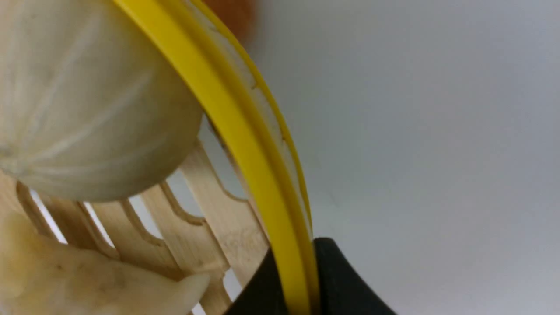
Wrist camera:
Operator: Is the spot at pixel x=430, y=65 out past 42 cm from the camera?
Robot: No
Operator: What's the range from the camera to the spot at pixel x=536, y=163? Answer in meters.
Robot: 0.297
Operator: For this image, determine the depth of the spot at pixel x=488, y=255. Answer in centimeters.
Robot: 30.0
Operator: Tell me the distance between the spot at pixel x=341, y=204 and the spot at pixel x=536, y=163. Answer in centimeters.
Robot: 14.8
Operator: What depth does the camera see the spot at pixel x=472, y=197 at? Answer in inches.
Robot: 11.7
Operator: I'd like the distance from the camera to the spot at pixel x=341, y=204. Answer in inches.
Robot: 11.6
